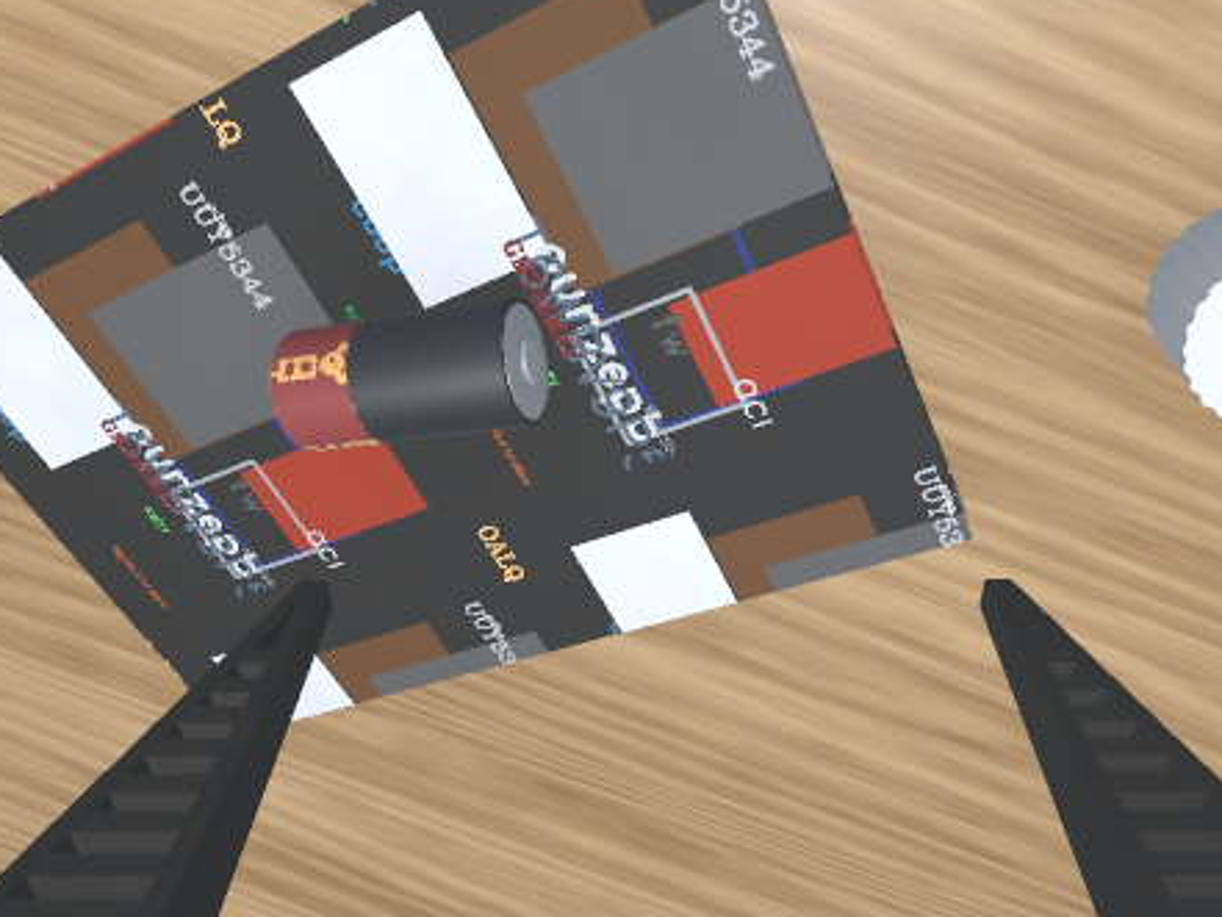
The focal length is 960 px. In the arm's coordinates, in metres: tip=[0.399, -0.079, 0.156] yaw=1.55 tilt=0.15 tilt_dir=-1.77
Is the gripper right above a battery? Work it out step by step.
Battery: pixel (411, 375)
Going straight down, the gripper lands at: (698, 401)
Error right in the image ≈ -0.053 m
Error up in the image ≈ 0.015 m
Image right, in the arm's axes = (cos(yaw), sin(yaw)) = (cos(1.55), sin(1.55)) = (0.021, 1.000)
Image up, in the arm's axes = (-sin(yaw), cos(yaw)) = (-1.000, 0.021)
Move = error right · image right + error up · image up = -0.053 · (0.021, 1.000) + 0.015 · (-1.000, 0.021) = (-0.016, -0.053) m
Goal = tip + move = (0.399, -0.079) + (-0.016, -0.053) = (0.383, -0.132) m
Distance to move = √((-0.016)² + (-0.053)²) = 0.055 m
Lined up (within 0.02 m)? 0.055 ≥ 0.02, so no
